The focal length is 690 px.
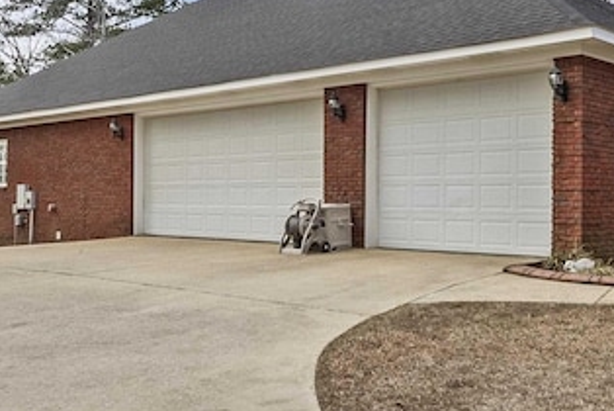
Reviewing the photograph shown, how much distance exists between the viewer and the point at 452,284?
705cm

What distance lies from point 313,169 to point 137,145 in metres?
4.48

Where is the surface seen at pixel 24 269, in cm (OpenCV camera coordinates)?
(-370, 83, 919)

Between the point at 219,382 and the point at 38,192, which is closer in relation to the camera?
the point at 219,382

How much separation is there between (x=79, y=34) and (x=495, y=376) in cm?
2860

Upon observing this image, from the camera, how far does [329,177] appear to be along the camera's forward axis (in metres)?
10.8

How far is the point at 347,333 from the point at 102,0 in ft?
89.0

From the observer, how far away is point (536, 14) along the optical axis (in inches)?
342

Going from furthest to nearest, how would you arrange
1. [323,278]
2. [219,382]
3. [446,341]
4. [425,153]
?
1. [425,153]
2. [323,278]
3. [446,341]
4. [219,382]

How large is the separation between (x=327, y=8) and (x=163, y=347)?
9836 mm

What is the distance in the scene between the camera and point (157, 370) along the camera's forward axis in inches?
170

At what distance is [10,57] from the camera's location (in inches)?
1168

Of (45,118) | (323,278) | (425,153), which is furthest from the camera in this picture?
(45,118)

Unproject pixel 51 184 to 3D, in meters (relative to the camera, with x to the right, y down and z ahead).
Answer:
(-5.75, -0.47, 15.77)

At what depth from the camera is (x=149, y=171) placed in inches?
551

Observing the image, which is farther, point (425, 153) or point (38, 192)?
point (38, 192)

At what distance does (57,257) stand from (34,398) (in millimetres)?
7052

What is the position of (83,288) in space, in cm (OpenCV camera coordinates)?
(-238, 88, 746)

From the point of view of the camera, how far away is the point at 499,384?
13.1 ft

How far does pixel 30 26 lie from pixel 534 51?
25.7 metres

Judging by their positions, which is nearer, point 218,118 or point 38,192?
point 218,118

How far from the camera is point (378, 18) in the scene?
11479 millimetres

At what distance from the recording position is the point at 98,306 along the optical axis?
6427mm
